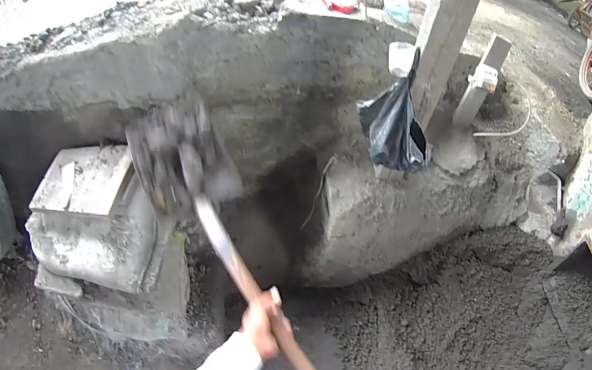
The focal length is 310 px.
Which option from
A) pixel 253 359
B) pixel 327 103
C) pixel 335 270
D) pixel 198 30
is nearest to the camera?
pixel 253 359

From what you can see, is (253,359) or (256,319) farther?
(256,319)

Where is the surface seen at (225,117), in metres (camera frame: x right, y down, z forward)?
(-0.270, -0.254, 1.133)

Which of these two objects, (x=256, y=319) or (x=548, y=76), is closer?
(x=256, y=319)

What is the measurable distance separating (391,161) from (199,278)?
0.96 m

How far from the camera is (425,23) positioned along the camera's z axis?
2.205 ft

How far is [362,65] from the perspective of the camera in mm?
1051

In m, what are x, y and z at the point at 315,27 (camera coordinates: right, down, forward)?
(0.054, -0.511, 0.915)

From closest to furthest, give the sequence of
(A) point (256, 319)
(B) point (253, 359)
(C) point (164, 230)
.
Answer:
(B) point (253, 359) → (A) point (256, 319) → (C) point (164, 230)

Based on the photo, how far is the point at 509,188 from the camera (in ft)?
3.65

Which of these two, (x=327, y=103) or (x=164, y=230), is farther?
(x=327, y=103)

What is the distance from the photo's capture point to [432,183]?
3.705ft

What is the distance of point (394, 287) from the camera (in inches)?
51.99

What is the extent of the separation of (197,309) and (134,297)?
36.3 centimetres

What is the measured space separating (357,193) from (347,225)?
12.8cm

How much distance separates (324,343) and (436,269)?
0.63 m

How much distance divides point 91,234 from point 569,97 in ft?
7.40

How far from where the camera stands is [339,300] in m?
1.41

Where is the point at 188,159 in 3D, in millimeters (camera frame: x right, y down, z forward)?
(-254, -60, 698)

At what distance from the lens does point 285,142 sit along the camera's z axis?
4.256 ft

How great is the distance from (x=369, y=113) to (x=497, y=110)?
27.96 inches

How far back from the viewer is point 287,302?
1.44 meters

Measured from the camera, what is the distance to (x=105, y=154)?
986mm
